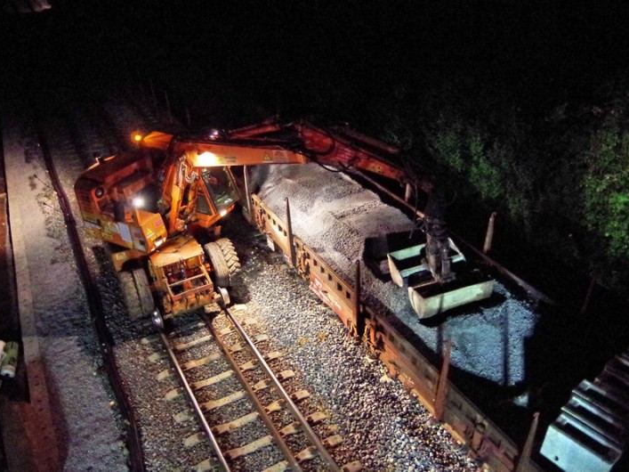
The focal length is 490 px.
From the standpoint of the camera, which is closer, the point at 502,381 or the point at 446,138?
the point at 502,381

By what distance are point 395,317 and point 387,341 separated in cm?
70

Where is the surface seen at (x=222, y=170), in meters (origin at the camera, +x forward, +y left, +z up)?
(11.51, 2.18, 1.56)

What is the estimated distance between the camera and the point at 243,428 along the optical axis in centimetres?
826

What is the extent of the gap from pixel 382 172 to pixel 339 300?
9.46 ft

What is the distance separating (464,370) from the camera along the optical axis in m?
7.97

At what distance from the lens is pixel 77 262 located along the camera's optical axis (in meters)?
12.6

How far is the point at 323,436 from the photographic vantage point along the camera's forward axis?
8034 mm

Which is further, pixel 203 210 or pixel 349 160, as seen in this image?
pixel 203 210

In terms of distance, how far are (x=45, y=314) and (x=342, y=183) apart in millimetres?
7767

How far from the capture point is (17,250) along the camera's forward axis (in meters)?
13.2

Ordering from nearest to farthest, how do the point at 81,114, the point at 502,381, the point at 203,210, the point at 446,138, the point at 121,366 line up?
the point at 502,381, the point at 121,366, the point at 203,210, the point at 446,138, the point at 81,114

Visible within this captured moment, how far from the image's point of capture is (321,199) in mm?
12089

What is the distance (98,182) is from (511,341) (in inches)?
332

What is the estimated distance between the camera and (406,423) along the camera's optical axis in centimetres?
815

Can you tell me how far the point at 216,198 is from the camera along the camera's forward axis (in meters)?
11.3

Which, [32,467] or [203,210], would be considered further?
[203,210]

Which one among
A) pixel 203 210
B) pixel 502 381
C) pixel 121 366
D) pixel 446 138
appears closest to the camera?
pixel 502 381

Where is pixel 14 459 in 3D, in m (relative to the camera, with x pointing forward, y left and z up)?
(7.97, 4.96, -3.70)

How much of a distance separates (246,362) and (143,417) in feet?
6.81

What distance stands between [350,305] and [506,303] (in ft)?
9.52

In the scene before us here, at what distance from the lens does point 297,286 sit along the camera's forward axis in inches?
449

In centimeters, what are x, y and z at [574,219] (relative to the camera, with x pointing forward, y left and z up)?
(1089, -579, 37)
